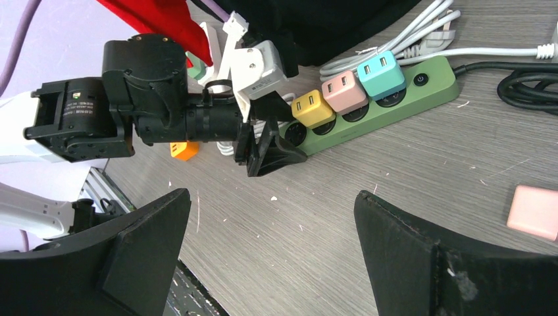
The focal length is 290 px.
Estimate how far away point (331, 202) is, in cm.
37.9
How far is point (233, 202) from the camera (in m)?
0.483
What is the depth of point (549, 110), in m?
0.262
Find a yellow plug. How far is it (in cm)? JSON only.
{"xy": [312, 112], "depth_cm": 34.5}
